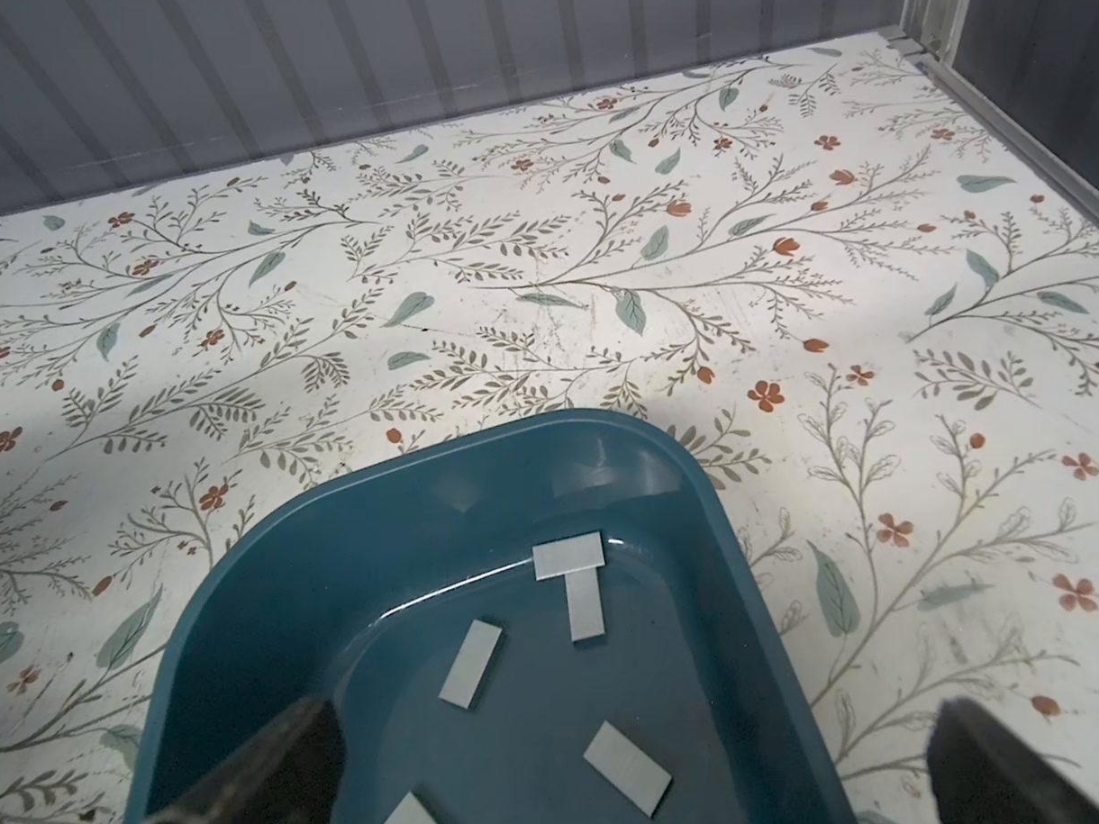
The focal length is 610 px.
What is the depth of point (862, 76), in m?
0.461
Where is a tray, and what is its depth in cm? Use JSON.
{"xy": [413, 534], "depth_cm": 21.9}
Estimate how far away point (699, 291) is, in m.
0.337
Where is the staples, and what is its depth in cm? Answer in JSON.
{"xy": [626, 766], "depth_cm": 19.2}
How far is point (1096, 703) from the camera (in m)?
0.197
